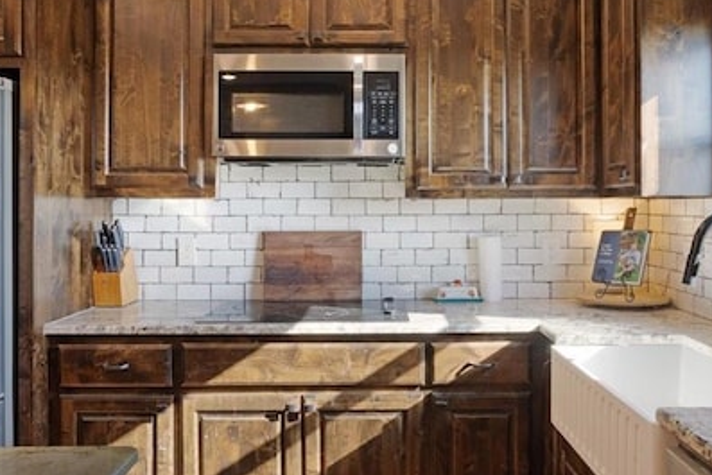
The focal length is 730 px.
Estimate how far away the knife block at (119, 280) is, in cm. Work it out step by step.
Endpoints: (126, 249), (126, 306)
Physical span ~ 23.3 cm
Span in the image = 306 - 249 = 57 px
Distance from the camera = focal length * physical span / span in the image = 730 * 23.3 / 57 = 298.4 cm
